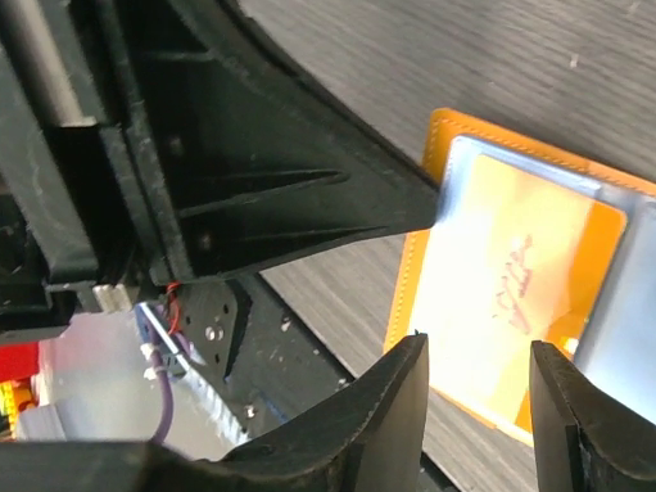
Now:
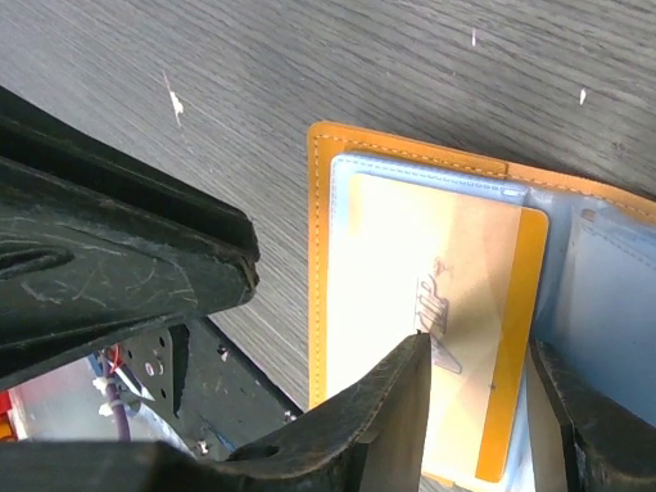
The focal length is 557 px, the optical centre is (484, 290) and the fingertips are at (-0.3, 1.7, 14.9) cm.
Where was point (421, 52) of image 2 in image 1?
[525, 68]
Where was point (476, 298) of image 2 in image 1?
[552, 273]
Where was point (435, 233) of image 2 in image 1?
[525, 216]
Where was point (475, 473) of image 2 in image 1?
[515, 421]
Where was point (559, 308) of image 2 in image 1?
[616, 290]
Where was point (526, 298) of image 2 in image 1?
[595, 279]
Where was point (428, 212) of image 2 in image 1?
[518, 194]
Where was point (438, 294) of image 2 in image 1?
[524, 265]
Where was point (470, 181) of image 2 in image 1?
[556, 171]
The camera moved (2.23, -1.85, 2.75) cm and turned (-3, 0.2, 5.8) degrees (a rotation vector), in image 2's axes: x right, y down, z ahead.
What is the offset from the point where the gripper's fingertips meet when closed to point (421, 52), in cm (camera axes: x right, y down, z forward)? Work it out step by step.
Same point in image 1: (525, 68)
Lens distortion: small
With the camera's turn undone = (525, 68) rotated by (3, -0.2, -5.8) degrees = (499, 31)
Disparity in x = 499 - 421 = 78 px
Pixels from centre = 499 - 484 = 15 px
Depth = (focal length * move right - pixels from centre * move ahead) / disparity = (557 * 2.23 - 15 * 2.75) / 78 = (1242.11 - 41.25) / 78 = 1200.86 / 78 = 15.4 cm
Right of the camera = (x - centre x) * depth / focal length = (421 - 484) * 15.4 / 557 = -1.7 cm
Down from the camera = (y - centre y) * depth / focal length = (52 - 290) * 15.4 / 557 = -6.6 cm
From the fingertips = (right, down, depth) - fingertips = (-1.7, -6.6, 15.4) - (-0.3, 1.7, 14.9) = (-1.4, -8.3, 0.5) cm
Between the fingers? no
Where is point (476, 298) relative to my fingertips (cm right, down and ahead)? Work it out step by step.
Same point in image 1: (552, 273)
Lens distortion: small
With the camera's turn undone = (552, 273) rotated by (3, -0.2, -5.8) degrees = (547, 237)
Disparity in x = 547 - 476 = 71 px
Pixels from centre = 547 - 484 = 63 px
Depth = (focal length * move right - pixels from centre * move ahead) / disparity = (557 * 2.23 - 63 * 2.75) / 71 = (1242.11 - 173.25) / 71 = 1068.86 / 71 = 15.1 cm
Right of the camera = (x - centre x) * depth / focal length = (476 - 484) * 15.1 / 557 = -0.2 cm
Down from the camera = (y - centre y) * depth / focal length = (298 - 290) * 15.1 / 557 = 0.2 cm
From the fingertips = (right, down, depth) - fingertips = (-0.2, 0.2, 15.1) - (-0.3, 1.7, 14.9) = (0.1, -1.5, 0.2) cm
Between the fingers? maybe
